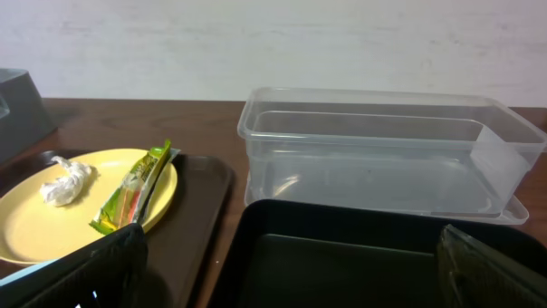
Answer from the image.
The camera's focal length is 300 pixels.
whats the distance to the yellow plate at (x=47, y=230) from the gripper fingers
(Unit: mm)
About 329 millimetres.
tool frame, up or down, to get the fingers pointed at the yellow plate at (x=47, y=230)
Down.
